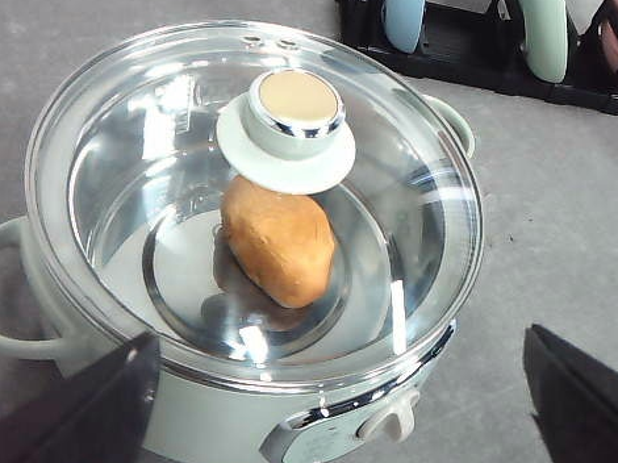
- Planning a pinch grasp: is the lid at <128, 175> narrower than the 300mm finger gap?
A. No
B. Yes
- B
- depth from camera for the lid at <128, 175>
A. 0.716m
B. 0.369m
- B
